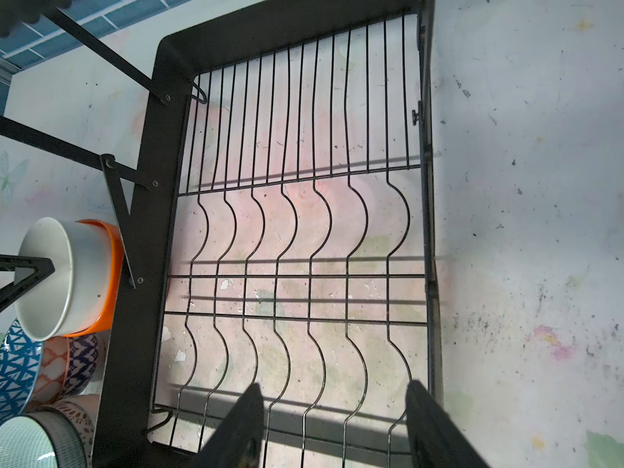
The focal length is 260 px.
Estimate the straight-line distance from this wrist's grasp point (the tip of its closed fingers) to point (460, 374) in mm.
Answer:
170

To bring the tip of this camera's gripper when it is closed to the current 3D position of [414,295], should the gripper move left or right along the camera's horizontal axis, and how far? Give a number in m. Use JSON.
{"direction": "right", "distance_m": 0.085}

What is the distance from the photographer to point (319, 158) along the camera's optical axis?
28.0 cm

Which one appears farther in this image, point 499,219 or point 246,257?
point 246,257

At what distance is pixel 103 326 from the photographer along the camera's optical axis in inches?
10.40

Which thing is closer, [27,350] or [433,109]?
[433,109]

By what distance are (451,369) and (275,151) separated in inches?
10.46

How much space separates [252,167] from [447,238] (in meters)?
0.220

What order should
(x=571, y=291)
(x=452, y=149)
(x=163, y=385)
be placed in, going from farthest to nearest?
(x=163, y=385), (x=452, y=149), (x=571, y=291)

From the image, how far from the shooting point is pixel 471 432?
0.196 meters

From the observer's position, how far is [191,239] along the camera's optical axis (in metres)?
0.331

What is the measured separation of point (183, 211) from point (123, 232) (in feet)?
0.292

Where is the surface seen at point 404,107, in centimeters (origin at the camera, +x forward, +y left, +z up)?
(26.1, -9.3, 11.7)

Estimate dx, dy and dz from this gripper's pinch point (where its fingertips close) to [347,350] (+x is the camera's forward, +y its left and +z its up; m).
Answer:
(0.144, -0.027, -0.046)

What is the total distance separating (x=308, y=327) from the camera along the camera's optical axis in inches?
9.94

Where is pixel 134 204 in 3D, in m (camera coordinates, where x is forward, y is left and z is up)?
(0.273, 0.174, 0.026)

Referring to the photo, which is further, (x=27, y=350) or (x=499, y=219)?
(x=27, y=350)

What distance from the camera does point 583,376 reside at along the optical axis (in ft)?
0.584

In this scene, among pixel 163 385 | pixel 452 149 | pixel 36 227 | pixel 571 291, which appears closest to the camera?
pixel 571 291

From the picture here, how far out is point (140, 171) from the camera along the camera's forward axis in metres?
0.278

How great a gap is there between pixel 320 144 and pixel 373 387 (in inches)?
8.92

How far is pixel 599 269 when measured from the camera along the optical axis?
18.6 cm

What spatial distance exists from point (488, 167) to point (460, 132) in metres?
0.041

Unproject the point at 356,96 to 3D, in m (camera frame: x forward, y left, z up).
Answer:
(0.280, -0.048, 0.136)

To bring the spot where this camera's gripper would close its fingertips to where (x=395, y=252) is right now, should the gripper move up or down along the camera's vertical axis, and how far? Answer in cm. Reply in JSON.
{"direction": "up", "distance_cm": 3.7}

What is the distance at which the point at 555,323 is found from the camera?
0.190m

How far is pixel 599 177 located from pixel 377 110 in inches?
7.60
